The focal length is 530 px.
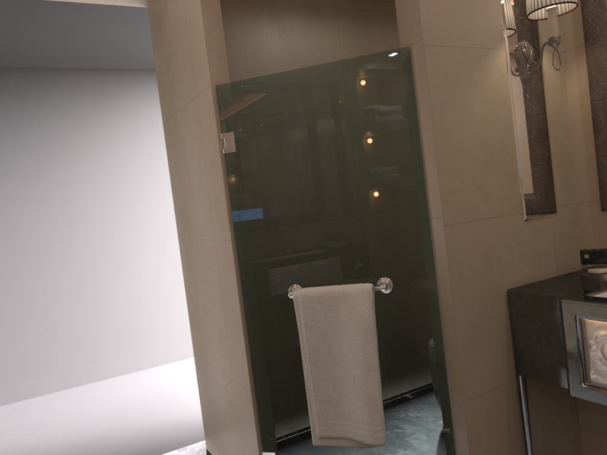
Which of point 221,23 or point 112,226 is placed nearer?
point 221,23

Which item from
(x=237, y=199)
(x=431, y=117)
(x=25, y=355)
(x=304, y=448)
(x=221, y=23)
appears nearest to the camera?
(x=431, y=117)

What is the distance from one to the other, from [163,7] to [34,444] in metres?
2.71

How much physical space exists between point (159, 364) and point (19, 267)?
1.43m

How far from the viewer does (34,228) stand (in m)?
4.26

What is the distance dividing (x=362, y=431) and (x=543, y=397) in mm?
769

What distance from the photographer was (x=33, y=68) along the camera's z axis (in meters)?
4.28

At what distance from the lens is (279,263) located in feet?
17.7

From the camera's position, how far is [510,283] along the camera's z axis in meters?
2.03

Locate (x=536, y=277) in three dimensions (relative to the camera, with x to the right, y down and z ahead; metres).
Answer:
(0.93, 0.20, 2.10)

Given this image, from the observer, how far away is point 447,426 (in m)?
4.02

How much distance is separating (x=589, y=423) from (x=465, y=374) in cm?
71

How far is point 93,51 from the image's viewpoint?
4.07 meters

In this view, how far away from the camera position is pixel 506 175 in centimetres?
203

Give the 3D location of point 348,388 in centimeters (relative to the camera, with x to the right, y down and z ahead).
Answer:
(17, 60, 196)

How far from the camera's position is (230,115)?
531 centimetres

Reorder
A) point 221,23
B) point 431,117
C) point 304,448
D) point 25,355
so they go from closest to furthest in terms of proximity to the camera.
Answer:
point 431,117 → point 221,23 → point 25,355 → point 304,448

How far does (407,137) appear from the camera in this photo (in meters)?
5.29

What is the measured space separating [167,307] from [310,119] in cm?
239

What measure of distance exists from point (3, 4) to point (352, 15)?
2.06 m

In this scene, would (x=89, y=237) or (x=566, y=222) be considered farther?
(x=89, y=237)

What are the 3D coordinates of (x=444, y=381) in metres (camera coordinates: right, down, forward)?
(1.10, 1.20, 4.10)
